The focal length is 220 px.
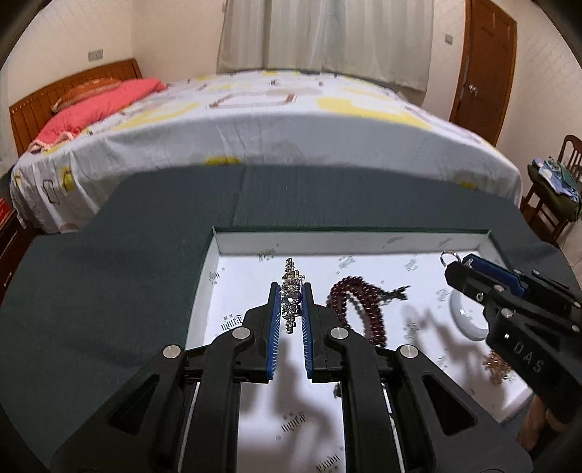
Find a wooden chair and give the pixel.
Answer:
[546, 212]

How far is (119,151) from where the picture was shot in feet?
1.28

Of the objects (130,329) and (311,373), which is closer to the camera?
(311,373)

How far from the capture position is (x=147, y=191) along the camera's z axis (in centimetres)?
33.1

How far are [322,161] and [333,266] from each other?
0.26 m

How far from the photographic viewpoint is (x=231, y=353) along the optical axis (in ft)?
0.22

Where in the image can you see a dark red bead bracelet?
[342, 301]

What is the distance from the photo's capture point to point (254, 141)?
0.39m

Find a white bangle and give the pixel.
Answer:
(464, 312)

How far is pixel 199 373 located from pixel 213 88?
3.221ft

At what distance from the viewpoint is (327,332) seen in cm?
8.1

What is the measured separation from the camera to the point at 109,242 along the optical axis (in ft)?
0.71

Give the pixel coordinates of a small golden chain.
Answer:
(496,368)

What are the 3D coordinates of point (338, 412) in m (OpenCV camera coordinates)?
(0.032, 0.121, 0.115)

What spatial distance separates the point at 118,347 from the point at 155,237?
0.452 feet

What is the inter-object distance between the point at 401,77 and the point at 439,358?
6.214 feet

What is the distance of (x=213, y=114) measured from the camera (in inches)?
15.42

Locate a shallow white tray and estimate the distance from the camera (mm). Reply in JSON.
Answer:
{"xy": [254, 245], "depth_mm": 206}

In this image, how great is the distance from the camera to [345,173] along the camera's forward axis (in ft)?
1.24

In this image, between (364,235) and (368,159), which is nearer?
(364,235)

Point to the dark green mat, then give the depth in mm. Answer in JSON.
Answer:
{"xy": [108, 291], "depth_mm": 170}

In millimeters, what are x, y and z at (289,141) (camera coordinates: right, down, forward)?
(-4, -173, 393)

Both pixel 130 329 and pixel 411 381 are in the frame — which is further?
pixel 130 329
